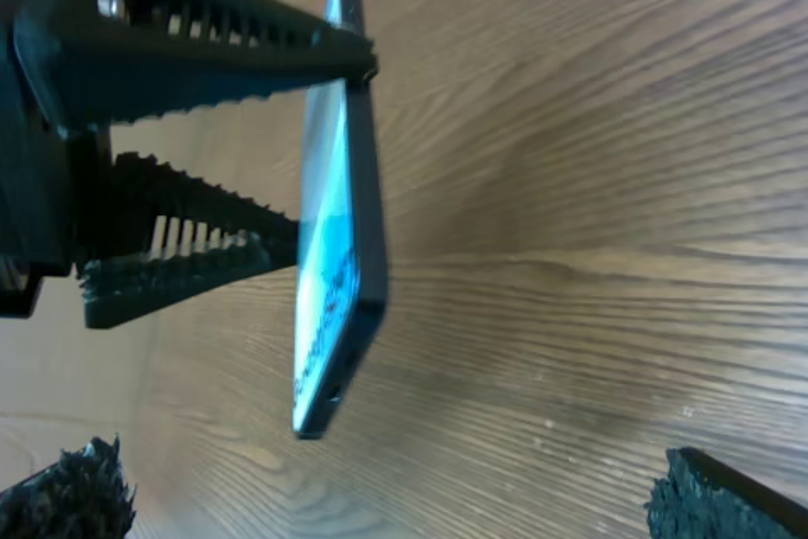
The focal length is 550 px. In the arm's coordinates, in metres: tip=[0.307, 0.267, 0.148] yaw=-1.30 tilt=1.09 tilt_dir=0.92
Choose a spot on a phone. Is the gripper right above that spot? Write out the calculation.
Phone: pixel (342, 292)
Going straight down, the gripper lands at: (741, 476)
Gap right in the image ≈ -0.016 m
Gap up in the image ≈ 0.037 m
Image right, in the arm's axes = (cos(yaw), sin(yaw)) = (cos(-1.30), sin(-1.30)) = (0.267, -0.964)
Image up, in the arm's axes = (-sin(yaw), cos(yaw)) = (0.964, 0.267)
Move = gap right × image right + gap up × image up = -0.016 × (0.267, -0.964) + 0.037 × (0.964, 0.267) = (0.031, 0.025) m
Target = tip + move = (0.307, 0.267) + (0.031, 0.025) = (0.338, 0.292) m
Distance to move = √(0.031² + 0.025²) = 0.040 m
Lined up (within 0.02 m)? 0.040 ≥ 0.02, so no
